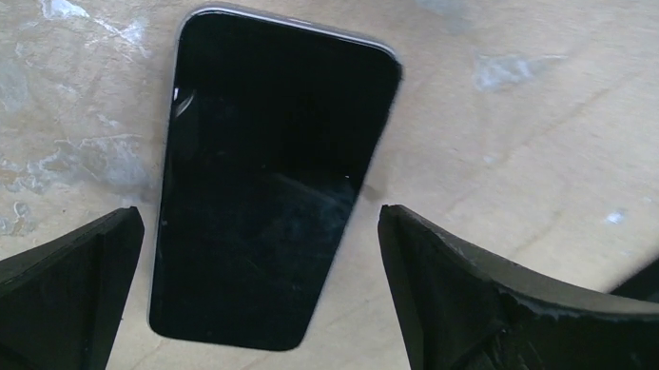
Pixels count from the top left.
how much to nudge the hand left or right for the phone at pixel (286, 85)
A rough figure will do. Right by 1 centimetre.
What advance is still needed to bring the fingertips level with the phone at pixel (286, 85)? A rough figure will do. ~2 centimetres.
